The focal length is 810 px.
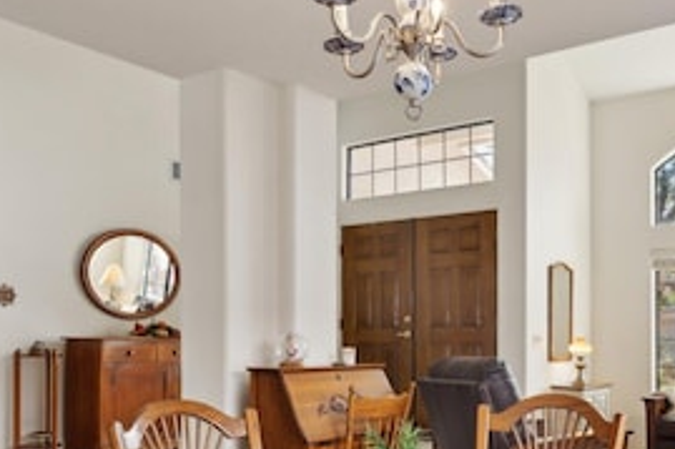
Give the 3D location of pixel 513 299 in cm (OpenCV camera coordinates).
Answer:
(146, 62, 651)

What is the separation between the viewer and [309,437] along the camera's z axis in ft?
12.1

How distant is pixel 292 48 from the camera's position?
3.72m

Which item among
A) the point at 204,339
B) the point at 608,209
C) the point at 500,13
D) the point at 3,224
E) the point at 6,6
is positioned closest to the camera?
the point at 500,13

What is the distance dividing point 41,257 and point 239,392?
3041mm

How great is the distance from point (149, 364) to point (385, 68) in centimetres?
311

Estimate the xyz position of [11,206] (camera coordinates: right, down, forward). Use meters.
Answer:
(-2.29, -0.10, 6.27)

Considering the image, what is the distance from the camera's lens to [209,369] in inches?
157

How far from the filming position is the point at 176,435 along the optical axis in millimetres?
2366

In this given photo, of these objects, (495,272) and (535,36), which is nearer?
(535,36)

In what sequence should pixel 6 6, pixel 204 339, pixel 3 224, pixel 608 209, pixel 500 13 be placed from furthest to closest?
pixel 608 209 → pixel 3 224 → pixel 204 339 → pixel 6 6 → pixel 500 13

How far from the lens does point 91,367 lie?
20.0ft

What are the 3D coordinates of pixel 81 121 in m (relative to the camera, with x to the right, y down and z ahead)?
(-1.93, -0.77, 6.74)

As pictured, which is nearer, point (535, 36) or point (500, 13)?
point (500, 13)

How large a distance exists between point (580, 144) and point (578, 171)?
28 centimetres

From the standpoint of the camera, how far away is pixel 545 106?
270 inches

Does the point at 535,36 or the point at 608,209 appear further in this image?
the point at 608,209

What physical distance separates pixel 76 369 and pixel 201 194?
2724 millimetres

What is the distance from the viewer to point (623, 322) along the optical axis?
287 inches

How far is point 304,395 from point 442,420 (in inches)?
29.8

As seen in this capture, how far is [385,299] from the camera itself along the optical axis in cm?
765

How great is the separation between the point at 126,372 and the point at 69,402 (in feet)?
1.63

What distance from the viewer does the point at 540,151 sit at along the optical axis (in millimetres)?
6735
